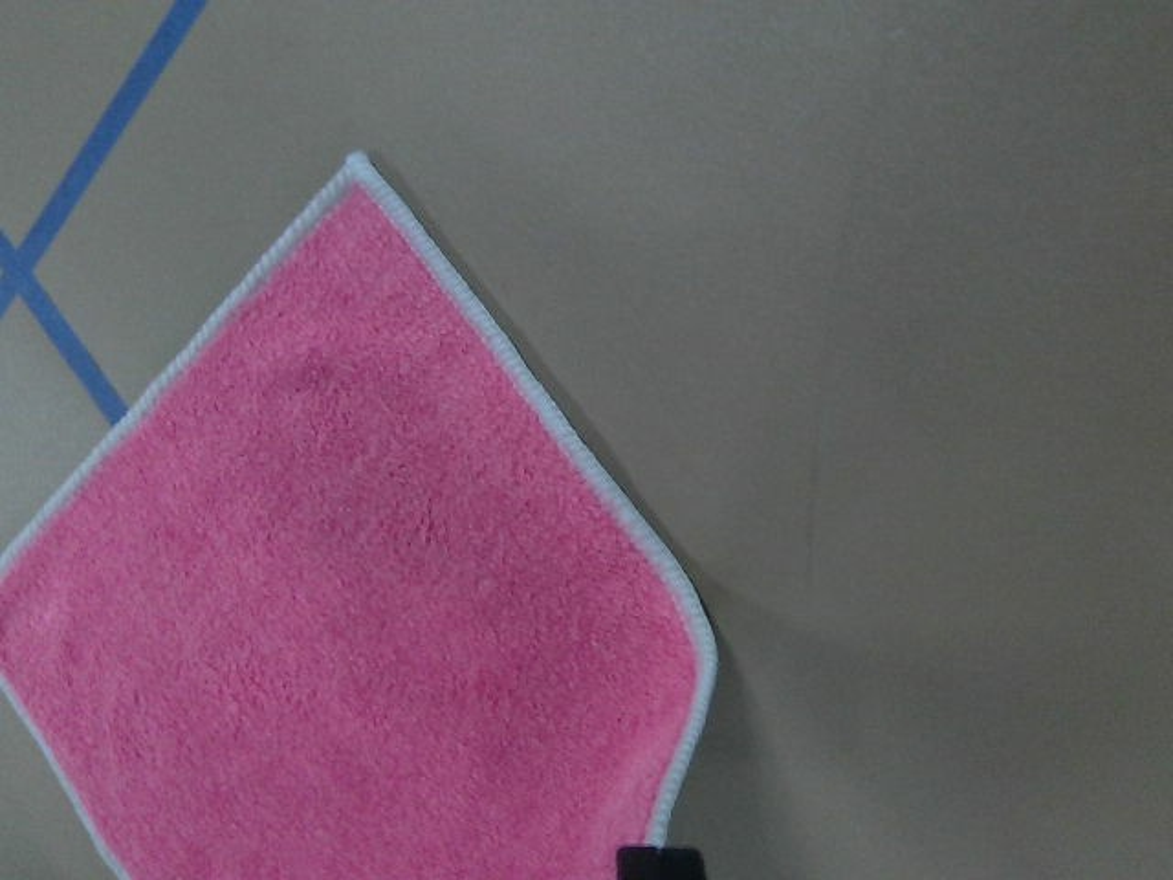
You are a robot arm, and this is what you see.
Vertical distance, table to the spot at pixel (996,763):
0.0 inches
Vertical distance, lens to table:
8.5 inches
